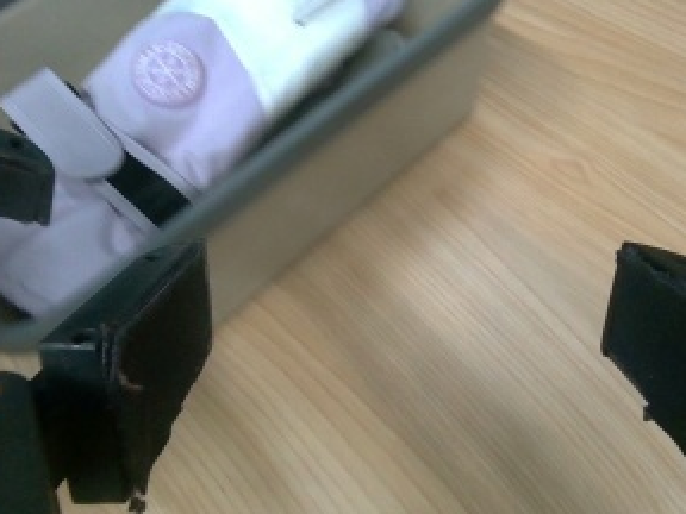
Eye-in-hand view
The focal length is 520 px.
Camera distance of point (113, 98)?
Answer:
0.206 meters
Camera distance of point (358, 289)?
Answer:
0.249 meters
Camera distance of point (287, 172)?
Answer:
0.192 meters
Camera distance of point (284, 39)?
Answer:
0.222 meters
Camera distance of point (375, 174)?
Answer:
0.252 meters
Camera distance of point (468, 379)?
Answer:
0.223 meters
